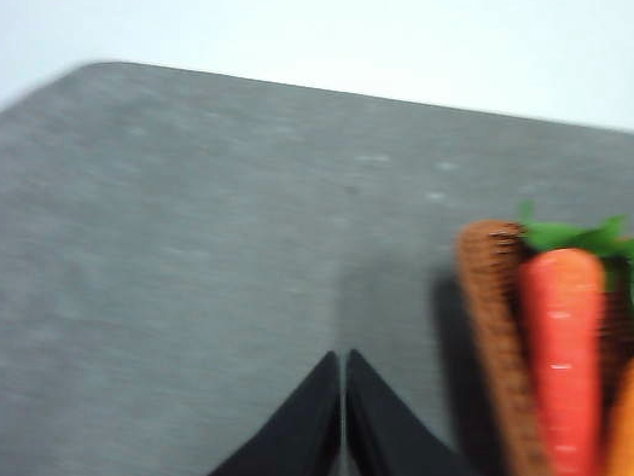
Q1. What distance separates the spot at pixel <399, 274> from the camera? [mm]
A1. Maybe 386 mm.

Q2. Which is closer to the camera if you compare the spot at pixel <149, 267> and the spot at pixel <458, 139>?
A2. The spot at pixel <149, 267> is closest.

Q3. Camera-to-spot at pixel <323, 367> range? [mm]
A3. Approximately 116 mm.

Q4. how far away is the spot at pixel <529, 317> from the camera in this shot
[mm]
A4. The depth is 282 mm.

Q5. What's the distance from my viewpoint to the spot at pixel <100, 320>? [mm]
A5. About 319 mm from the camera.

Q6. Give the 3D distance separating the spot at pixel <529, 317> and the spot at pixel <186, 12>. [mm]
A6. Roughly 589 mm.

Q7. At what distance from the camera does the spot at pixel <186, 12> appear? [mm]
A7. It's about 693 mm away.

